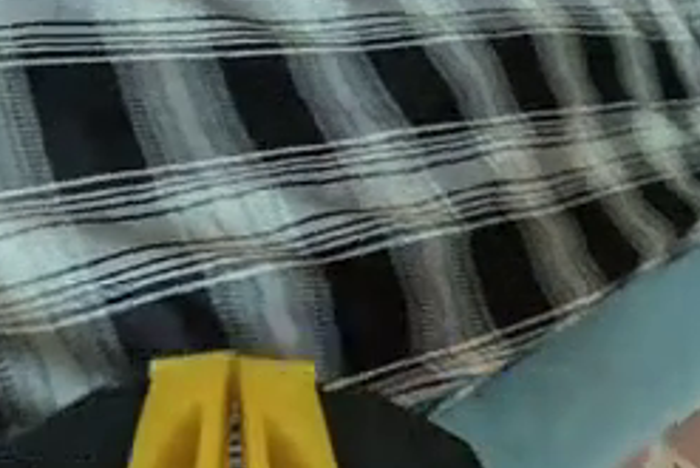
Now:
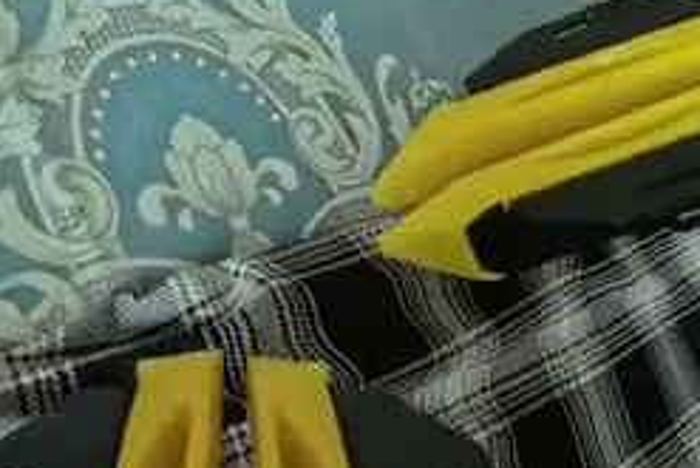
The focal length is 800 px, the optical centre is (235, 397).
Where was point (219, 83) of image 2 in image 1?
out of view
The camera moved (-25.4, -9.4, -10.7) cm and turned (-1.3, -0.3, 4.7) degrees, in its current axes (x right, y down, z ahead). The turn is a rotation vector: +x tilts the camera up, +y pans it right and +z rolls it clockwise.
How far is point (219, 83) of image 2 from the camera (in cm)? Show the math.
Same point in image 1: out of view, so can't triangulate
Estimated depth ≈ 28.3 cm
